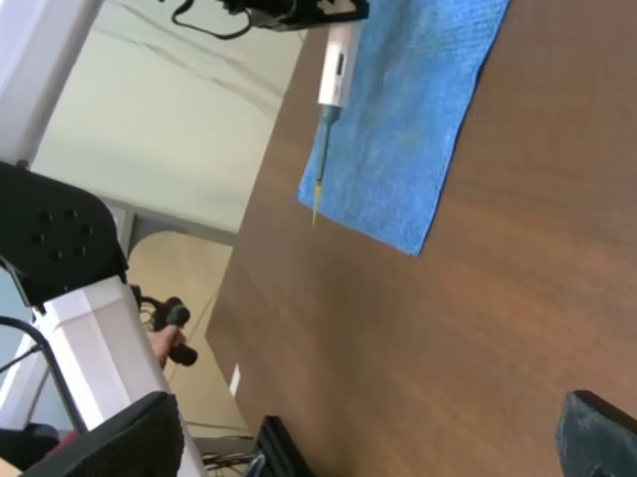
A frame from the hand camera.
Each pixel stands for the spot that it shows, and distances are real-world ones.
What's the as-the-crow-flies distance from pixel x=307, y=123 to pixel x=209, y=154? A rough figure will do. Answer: The distance separating pixel x=307, y=123 and pixel x=209, y=154 is roughly 1.0 m.
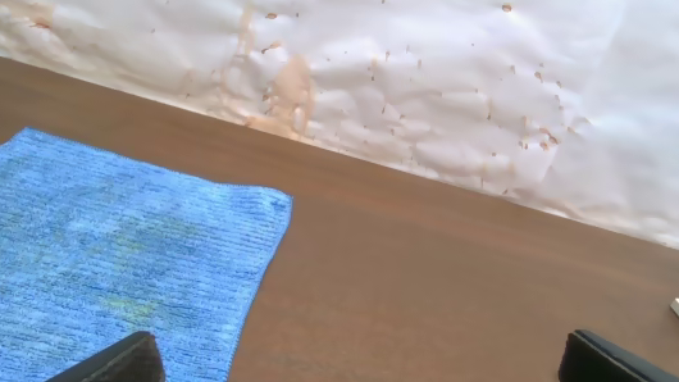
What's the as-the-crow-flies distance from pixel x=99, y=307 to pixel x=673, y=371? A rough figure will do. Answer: The distance separating pixel x=99, y=307 and pixel x=673, y=371 is roughly 0.5 m.
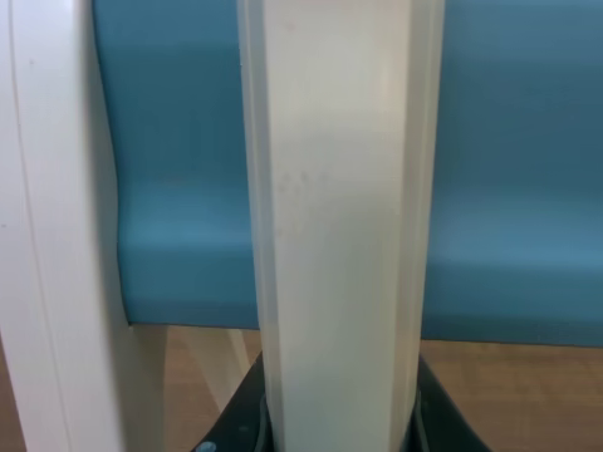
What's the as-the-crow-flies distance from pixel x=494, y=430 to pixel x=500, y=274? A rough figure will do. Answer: The distance separating pixel x=494, y=430 and pixel x=500, y=274 is roughly 0.3 m.
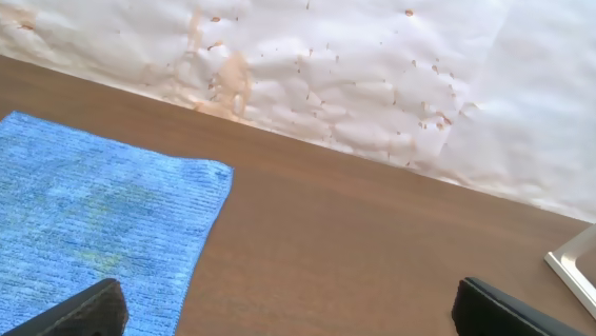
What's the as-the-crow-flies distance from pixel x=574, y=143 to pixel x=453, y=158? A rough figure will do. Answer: The distance separating pixel x=574, y=143 and pixel x=453, y=158 is roughly 0.2 m.
